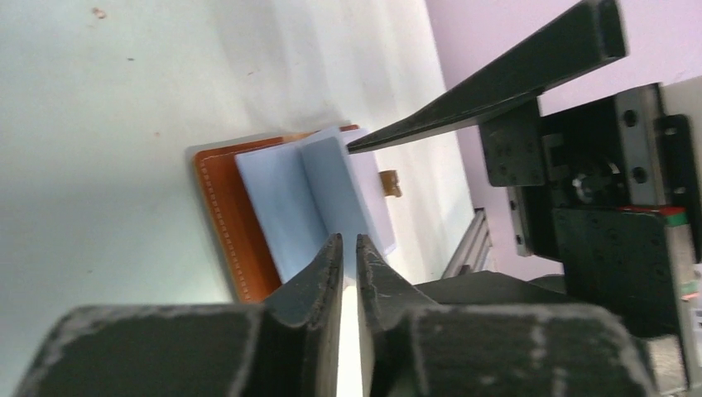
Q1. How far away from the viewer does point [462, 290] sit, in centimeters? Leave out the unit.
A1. 18

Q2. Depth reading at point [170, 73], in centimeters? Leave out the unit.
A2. 15

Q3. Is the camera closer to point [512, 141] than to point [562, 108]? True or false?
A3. True

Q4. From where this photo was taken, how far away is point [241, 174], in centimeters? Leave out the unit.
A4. 17

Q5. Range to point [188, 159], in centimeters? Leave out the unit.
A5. 15

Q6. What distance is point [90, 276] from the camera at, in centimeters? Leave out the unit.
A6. 11

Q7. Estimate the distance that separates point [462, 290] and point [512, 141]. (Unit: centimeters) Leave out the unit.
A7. 8

